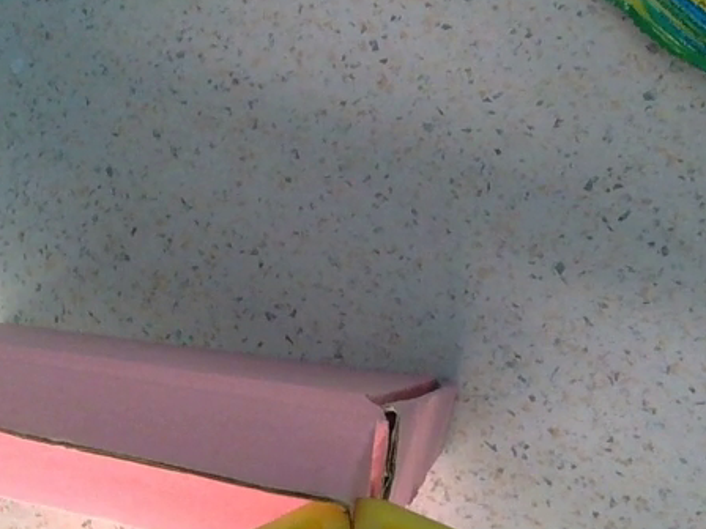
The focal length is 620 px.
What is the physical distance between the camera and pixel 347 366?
0.770 feet

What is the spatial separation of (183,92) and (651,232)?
0.630 feet

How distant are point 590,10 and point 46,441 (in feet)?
0.735

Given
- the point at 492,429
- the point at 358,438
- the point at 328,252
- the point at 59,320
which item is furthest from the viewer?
the point at 59,320

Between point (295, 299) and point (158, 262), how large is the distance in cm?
6.3

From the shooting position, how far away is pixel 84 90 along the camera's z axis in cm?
27.6

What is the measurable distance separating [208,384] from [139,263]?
165 millimetres

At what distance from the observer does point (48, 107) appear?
279 mm

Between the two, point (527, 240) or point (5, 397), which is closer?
point (5, 397)

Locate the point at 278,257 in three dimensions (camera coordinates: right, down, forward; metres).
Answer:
(-0.030, -0.003, 0.246)

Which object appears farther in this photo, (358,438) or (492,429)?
(492,429)

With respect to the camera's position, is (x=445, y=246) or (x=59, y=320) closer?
(x=445, y=246)

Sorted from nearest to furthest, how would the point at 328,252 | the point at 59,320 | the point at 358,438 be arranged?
the point at 358,438 < the point at 328,252 < the point at 59,320

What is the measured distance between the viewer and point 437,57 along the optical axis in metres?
0.240

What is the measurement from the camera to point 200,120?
0.855 feet

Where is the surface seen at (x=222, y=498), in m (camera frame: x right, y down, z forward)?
(-0.020, 0.037, 0.094)

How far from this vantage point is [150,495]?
10.0 centimetres

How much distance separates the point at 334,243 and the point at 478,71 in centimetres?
8.4

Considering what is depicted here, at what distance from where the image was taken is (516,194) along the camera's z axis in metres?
0.228

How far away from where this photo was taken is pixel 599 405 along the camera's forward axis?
8.38 inches

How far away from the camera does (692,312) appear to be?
0.210 meters

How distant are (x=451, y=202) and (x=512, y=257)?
0.031m

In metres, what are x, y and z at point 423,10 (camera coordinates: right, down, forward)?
(0.027, -0.098, 0.244)
